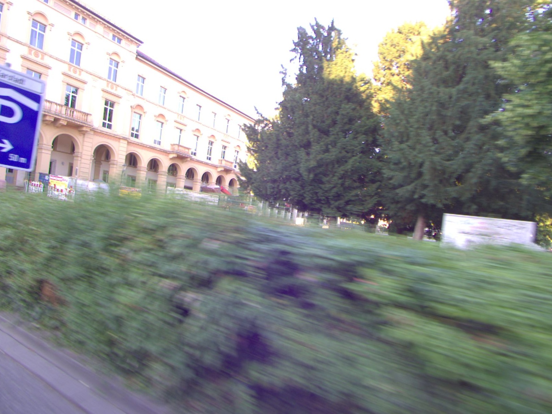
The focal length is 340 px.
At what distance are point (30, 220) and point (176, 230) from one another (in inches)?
71.9

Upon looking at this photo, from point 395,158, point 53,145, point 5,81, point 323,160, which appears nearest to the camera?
point 5,81

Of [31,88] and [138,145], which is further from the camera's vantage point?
[138,145]

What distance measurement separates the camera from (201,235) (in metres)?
2.32

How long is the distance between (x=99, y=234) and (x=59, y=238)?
0.56 meters

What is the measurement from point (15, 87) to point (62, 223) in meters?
4.21

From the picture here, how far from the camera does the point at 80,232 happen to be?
2700 millimetres

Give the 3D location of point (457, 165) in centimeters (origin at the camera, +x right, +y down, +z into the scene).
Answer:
(726, -159, 1385)

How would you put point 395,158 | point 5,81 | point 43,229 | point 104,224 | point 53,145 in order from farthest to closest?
point 53,145
point 395,158
point 5,81
point 43,229
point 104,224

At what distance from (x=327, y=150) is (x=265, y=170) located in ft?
13.9

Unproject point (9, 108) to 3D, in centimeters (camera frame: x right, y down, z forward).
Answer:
(-451, -160, 567)

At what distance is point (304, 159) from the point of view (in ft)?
58.7

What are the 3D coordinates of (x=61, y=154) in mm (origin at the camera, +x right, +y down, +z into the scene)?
(-22268, -5198, 34822)

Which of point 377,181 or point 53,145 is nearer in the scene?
point 377,181

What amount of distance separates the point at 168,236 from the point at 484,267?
2.26 m

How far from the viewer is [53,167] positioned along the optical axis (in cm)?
3426

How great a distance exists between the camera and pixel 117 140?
35805 mm

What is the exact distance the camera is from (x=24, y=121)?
5.87 metres

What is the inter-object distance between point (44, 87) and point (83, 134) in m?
30.5

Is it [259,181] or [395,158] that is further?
[259,181]

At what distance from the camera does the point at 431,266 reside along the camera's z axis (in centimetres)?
241

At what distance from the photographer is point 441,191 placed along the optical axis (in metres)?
14.8

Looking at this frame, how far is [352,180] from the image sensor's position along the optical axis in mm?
20170
